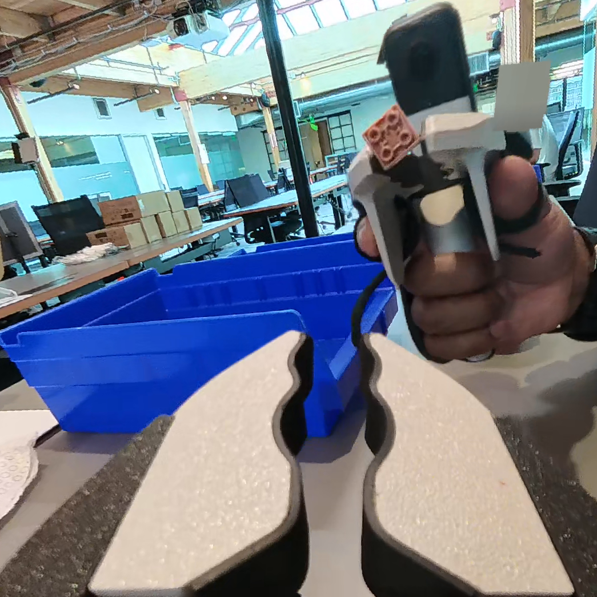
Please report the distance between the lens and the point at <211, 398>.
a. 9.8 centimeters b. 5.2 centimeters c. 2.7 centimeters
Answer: a
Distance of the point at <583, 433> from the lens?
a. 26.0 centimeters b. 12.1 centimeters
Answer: a
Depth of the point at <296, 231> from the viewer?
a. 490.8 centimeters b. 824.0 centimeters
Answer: a
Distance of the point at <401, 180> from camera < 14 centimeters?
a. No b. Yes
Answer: a
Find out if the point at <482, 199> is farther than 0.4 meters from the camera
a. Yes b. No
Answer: b
